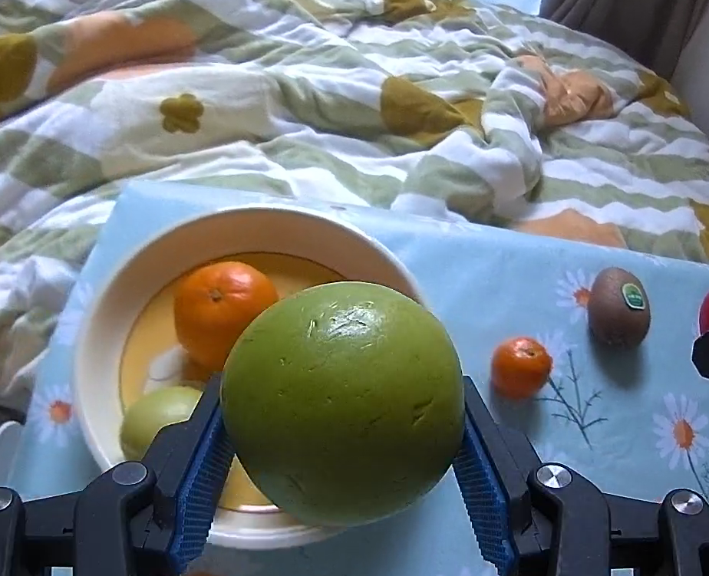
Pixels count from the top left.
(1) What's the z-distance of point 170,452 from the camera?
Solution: 0.084 m
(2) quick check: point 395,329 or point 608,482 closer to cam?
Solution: point 395,329
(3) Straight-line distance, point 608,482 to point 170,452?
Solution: 0.273 m
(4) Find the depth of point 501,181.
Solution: 0.562 m
